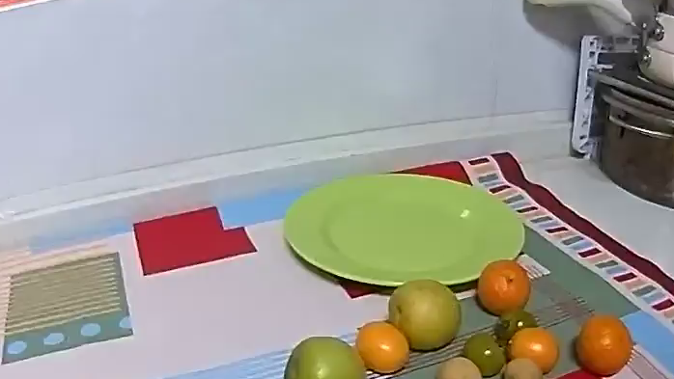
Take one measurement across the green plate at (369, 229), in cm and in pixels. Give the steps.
Actual size ≈ 22.2 cm
Edges: (284, 233), (522, 226)
Size in the image = sqrt((522 - 284)^2 + (233 - 226)^2) = 238 px
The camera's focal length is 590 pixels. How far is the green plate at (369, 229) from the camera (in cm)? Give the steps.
Depth = focal length * actual size / size in the image = 590 * 22.2 / 238 = 55.0 cm
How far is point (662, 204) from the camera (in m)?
0.588
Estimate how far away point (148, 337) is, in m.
0.441
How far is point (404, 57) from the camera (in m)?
0.609
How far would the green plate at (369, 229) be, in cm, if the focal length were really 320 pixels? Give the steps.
Depth = focal length * actual size / size in the image = 320 * 22.2 / 238 = 29.8 cm
